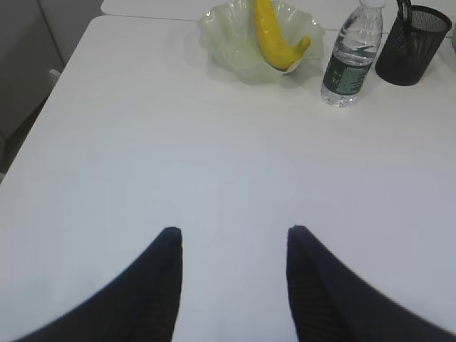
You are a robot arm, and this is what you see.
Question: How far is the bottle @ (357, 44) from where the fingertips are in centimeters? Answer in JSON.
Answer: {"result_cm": 44.4}

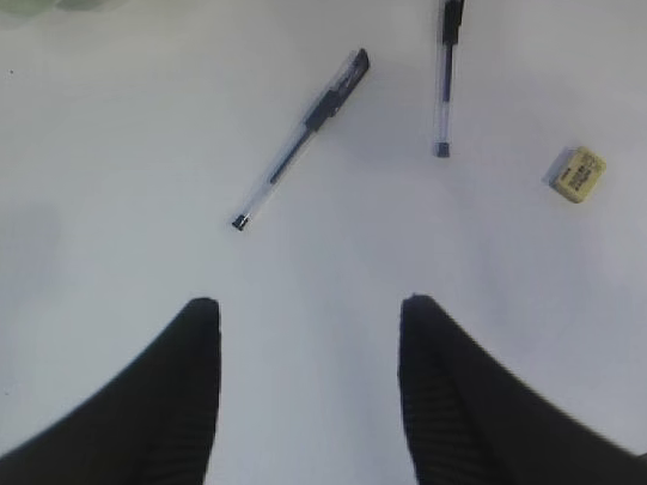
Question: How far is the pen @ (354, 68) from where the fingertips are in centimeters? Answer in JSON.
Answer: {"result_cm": 30.5}

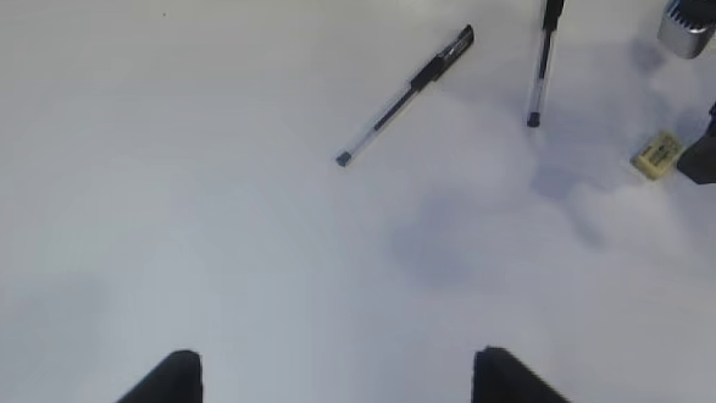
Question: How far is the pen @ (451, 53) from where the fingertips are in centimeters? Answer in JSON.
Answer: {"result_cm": 38.4}

